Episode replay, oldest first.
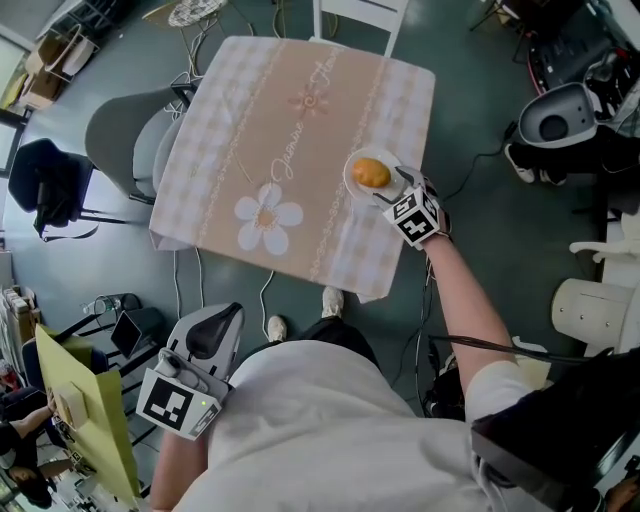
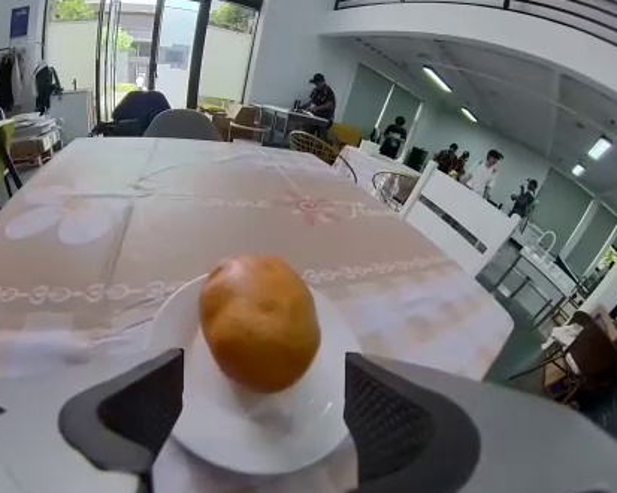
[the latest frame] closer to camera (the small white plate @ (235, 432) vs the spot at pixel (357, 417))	The spot at pixel (357, 417).
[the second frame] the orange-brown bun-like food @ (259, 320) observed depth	4 inches.
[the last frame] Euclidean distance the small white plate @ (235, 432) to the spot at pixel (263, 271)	4 inches.
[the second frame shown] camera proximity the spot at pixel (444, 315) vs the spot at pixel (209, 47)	The spot at pixel (444, 315).
